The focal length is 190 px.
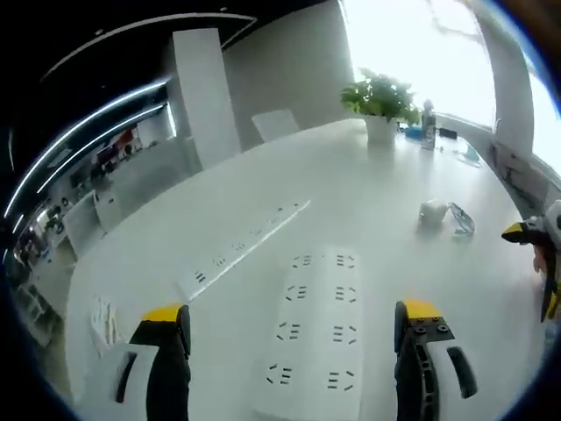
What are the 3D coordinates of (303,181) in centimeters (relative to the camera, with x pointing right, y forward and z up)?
(3.8, 46.3, 9.8)

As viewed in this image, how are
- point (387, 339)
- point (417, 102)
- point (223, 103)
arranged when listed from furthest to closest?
point (223, 103), point (417, 102), point (387, 339)

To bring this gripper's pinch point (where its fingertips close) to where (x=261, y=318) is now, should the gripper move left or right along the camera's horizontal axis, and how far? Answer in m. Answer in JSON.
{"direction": "left", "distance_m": 0.029}

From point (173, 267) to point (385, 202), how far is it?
423 mm

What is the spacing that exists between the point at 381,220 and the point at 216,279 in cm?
28.5

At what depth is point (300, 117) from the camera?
2.52m

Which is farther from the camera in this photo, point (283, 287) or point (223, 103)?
point (223, 103)

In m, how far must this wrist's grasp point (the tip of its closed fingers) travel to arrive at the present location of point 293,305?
0.06

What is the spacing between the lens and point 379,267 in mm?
221

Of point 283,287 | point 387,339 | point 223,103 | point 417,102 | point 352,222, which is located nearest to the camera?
point 387,339

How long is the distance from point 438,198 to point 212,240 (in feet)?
1.61

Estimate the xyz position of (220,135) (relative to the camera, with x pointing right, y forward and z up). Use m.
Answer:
(-1.000, 2.383, 1.246)

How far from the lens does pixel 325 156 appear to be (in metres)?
0.61

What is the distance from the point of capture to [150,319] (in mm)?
69

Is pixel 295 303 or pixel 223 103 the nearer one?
pixel 295 303

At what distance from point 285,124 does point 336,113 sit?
1218mm

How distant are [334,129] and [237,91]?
3.06 meters

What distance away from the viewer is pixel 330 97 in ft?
6.62

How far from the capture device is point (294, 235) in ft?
0.99

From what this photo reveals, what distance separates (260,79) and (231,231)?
3271 mm

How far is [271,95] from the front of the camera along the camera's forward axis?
257.5cm

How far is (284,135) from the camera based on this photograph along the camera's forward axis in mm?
1289

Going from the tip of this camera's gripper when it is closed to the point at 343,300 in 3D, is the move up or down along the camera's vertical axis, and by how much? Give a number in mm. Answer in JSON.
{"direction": "down", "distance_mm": 28}

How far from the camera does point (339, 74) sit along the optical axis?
5.623 feet

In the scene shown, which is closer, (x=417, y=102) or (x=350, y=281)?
(x=350, y=281)

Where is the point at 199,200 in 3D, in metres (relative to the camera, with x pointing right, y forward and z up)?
(-0.257, 0.488, 0.058)

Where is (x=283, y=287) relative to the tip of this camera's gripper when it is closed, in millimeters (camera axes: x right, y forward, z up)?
(-4, 99, -33)
